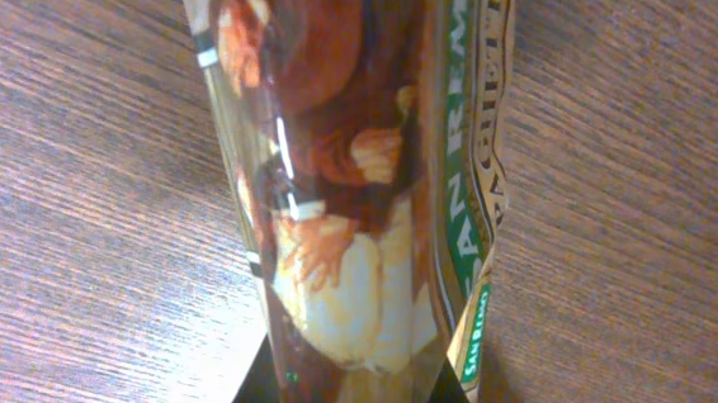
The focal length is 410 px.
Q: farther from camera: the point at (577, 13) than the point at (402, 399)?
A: yep
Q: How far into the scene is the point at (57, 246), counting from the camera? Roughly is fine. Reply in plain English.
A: Somewhere near 10 cm.
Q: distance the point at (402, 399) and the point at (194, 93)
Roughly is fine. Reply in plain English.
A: About 8 cm apart.
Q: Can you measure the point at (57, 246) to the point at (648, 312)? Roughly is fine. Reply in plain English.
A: Estimated: 17 cm.
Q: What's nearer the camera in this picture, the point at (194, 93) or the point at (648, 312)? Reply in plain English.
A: Looks like the point at (194, 93).
